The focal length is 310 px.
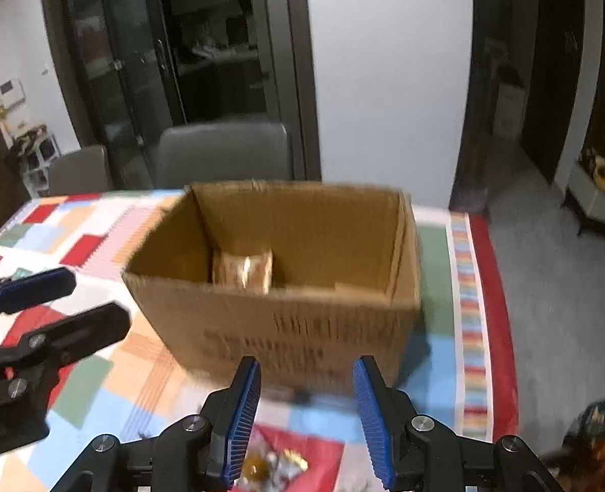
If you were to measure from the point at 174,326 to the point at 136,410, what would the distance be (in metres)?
0.14

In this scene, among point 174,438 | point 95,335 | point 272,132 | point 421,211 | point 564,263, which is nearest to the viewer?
point 174,438

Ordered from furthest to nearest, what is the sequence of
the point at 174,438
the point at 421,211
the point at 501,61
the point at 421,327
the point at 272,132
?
the point at 501,61
the point at 272,132
the point at 421,211
the point at 421,327
the point at 174,438

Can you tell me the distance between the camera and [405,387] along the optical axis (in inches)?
11.31

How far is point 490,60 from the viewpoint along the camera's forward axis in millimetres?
2444

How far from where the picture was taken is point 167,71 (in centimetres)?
130.4

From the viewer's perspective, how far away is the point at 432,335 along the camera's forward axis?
0.33m

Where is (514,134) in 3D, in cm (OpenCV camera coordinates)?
(221.3, -125.6, 261.3)

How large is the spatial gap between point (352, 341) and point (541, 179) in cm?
277.0

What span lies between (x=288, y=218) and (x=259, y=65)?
3.24m

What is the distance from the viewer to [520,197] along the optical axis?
1840mm

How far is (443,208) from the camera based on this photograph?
1.35 m

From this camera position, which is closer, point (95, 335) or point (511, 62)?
point (95, 335)

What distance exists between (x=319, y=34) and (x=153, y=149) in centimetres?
120.1

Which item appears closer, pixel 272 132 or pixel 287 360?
pixel 287 360

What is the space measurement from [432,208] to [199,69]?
289.1cm

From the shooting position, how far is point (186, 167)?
69.5cm

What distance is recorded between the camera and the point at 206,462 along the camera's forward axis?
59mm

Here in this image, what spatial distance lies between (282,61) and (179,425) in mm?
1492

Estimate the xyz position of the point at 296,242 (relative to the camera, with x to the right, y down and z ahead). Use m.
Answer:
(-0.007, -0.004, 0.355)

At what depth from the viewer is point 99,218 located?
63.2 cm

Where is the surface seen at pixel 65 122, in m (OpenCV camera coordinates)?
(-1.556, -0.870, 1.511)
